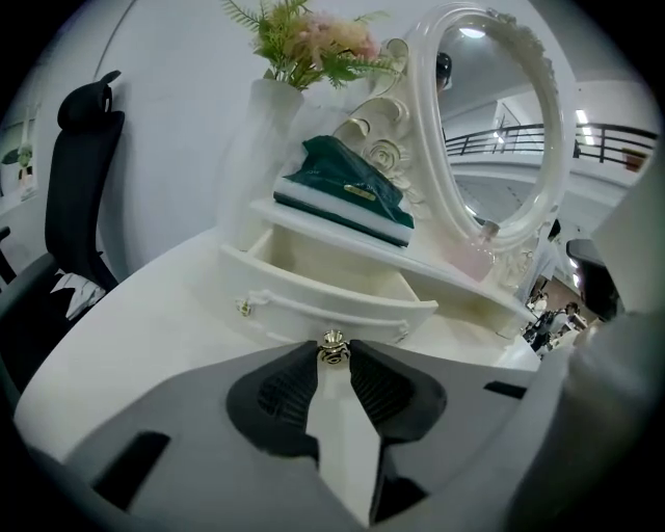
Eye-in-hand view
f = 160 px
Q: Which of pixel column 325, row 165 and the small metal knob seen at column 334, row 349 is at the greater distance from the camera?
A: Pixel column 325, row 165, by depth.
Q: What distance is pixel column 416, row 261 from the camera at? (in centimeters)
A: Its depth is about 16.1 centimeters.
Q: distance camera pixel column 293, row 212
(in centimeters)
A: 14.9 centimeters from the camera.
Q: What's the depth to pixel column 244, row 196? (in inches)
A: Around 7.4 inches.
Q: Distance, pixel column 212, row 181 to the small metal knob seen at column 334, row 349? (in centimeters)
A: It's about 33.0 centimeters.
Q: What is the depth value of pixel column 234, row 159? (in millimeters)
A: Estimated at 169 millimeters.
